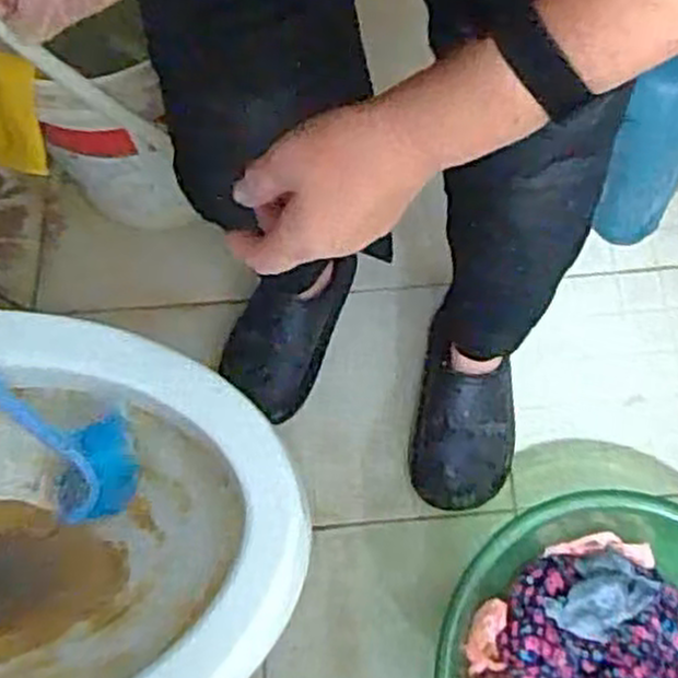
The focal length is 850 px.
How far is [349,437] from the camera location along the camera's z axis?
3.578 feet

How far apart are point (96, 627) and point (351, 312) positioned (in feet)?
1.59

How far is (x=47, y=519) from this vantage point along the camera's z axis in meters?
0.87

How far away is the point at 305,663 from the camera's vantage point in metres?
0.99

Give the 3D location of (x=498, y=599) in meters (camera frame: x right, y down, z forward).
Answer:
(0.175, 0.273, 0.932)

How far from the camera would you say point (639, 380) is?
107.2 centimetres

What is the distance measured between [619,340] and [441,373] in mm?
251

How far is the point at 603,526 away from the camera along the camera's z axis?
37.38 inches

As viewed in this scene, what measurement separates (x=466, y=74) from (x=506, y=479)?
749 mm

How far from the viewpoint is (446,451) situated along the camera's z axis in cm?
102.2

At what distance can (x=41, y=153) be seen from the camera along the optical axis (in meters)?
0.88

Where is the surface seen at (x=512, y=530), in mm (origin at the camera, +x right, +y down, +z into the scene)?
(190, 201, 924)

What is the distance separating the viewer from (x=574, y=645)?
0.89 m

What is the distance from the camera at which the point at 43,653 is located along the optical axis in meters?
0.80

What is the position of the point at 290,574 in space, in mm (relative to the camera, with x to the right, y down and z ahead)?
(-32, 171, 664)

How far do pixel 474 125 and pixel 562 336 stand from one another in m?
0.77
